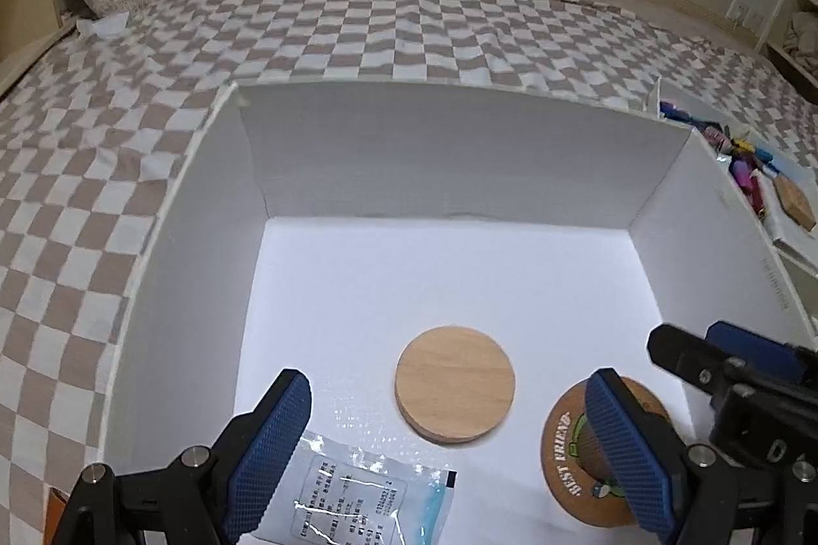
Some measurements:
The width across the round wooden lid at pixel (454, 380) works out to 6.6 cm.
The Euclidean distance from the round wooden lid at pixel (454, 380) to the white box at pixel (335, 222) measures 14.3 cm.
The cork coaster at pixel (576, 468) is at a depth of 19.7 cm.
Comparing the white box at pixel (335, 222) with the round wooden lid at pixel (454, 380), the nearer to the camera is the round wooden lid.
